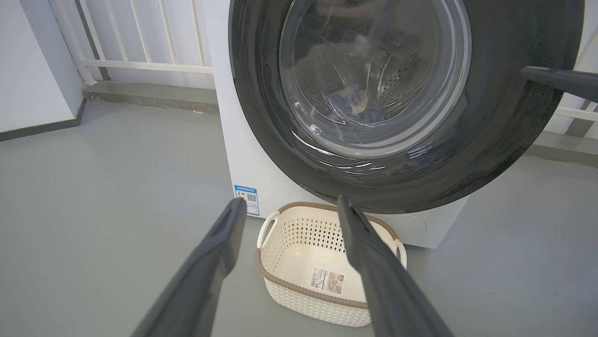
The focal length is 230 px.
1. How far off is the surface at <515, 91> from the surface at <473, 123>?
2.6 in.
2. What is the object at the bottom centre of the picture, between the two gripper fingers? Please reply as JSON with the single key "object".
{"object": "basket"}
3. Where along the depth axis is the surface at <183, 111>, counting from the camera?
54.1 in.
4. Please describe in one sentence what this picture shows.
The picture shows a gripper's two dark fingers reaching towards an empty cream basket on a grey floor in front of a white front-loading washing machine, with pale railings behind it.
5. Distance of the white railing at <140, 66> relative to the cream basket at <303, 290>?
62.1 in.
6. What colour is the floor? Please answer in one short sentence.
The floor is grey.
